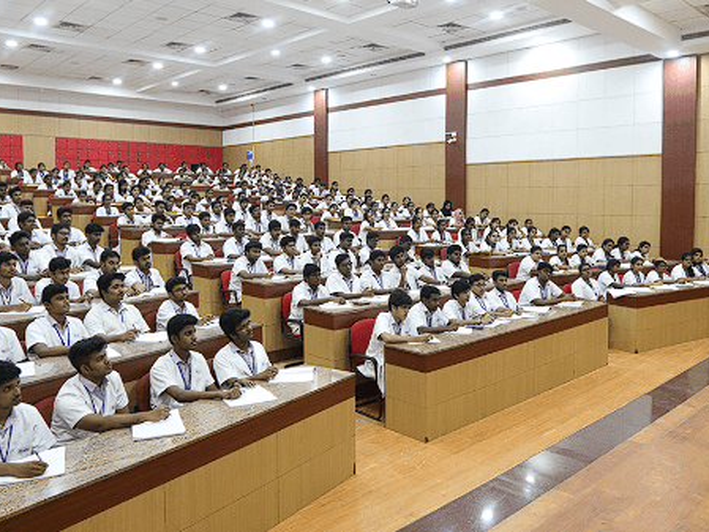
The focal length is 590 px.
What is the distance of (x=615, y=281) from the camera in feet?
29.6

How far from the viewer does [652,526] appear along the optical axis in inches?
139

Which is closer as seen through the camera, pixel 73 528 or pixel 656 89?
pixel 73 528

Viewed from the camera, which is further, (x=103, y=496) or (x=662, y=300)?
(x=662, y=300)

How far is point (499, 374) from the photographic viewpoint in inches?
227

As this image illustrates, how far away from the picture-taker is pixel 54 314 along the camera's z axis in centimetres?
482

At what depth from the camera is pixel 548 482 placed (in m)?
4.22

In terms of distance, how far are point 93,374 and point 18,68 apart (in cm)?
1874

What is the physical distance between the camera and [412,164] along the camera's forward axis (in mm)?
17501

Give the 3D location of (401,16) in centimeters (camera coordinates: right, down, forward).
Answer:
(100, -524, 1233)

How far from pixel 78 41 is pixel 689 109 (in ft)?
47.1

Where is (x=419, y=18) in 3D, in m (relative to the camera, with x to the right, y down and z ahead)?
(1.41, -5.37, 12.70)

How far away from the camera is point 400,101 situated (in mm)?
17586

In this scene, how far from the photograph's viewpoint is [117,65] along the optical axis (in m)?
17.8

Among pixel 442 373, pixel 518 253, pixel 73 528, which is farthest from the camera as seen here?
pixel 518 253

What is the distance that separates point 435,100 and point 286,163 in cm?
721

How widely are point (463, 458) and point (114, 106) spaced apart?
2146 centimetres

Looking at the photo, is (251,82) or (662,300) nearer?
(662,300)

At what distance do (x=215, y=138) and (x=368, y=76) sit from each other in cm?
955

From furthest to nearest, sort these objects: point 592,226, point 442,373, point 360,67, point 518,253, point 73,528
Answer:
1. point 360,67
2. point 592,226
3. point 518,253
4. point 442,373
5. point 73,528

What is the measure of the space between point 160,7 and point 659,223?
11550 millimetres

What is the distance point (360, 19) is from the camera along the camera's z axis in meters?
12.4

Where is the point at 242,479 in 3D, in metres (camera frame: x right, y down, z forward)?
(-0.65, 1.23, 3.40)
